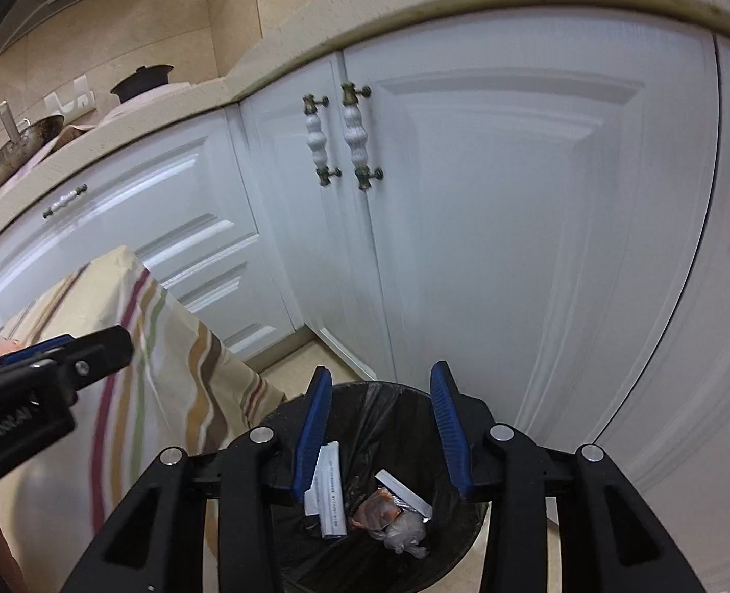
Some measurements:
How far from the camera would you say the surface at (x=253, y=187) is? Use inches.
Answer: I'd estimate 25.8 inches.
Determine the additional camera distance of the surface at (x=304, y=509) over the surface at (x=150, y=347). Use inches.
Answer: The surface at (x=304, y=509) is farther by 1.7 inches.
Camera-to-surface at (x=231, y=334) range? Use inches.
Answer: About 30.4 inches.
Is the surface at (x=371, y=254) nearer the camera than the surface at (x=353, y=124), or is it the reverse?
Answer: The surface at (x=353, y=124).
